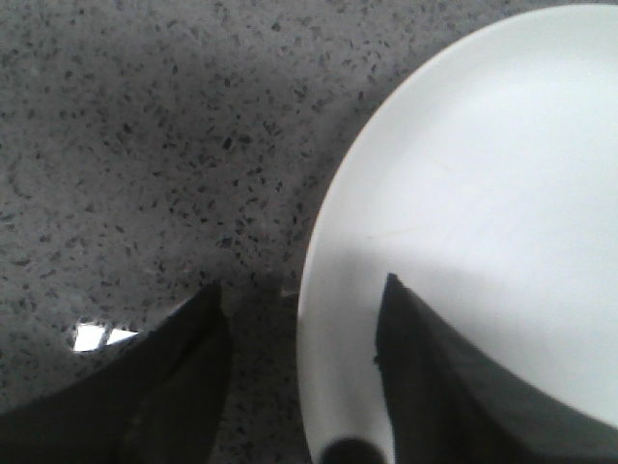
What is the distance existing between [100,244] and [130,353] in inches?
2.15

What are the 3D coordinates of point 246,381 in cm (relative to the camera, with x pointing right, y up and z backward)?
(-1.8, -4.8, -13.2)

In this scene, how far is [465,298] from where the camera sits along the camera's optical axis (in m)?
0.14

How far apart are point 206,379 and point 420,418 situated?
0.137 feet

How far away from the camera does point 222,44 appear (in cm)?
14.2

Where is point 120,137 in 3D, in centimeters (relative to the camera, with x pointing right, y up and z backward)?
(-5.4, 2.1, -13.5)

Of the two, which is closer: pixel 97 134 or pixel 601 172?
pixel 97 134

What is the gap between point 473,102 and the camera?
0.474 feet

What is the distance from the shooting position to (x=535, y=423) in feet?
0.21

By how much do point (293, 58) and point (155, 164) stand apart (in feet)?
0.17

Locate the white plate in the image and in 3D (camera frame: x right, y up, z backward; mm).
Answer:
[482,193], at (53, 5, -147)

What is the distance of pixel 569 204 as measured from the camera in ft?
0.50

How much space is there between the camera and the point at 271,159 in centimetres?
14.1

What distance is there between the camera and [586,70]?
15.1 cm

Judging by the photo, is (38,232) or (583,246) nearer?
(38,232)

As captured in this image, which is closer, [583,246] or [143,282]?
[143,282]

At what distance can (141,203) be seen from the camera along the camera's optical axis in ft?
0.44

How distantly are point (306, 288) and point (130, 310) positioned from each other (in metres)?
0.05
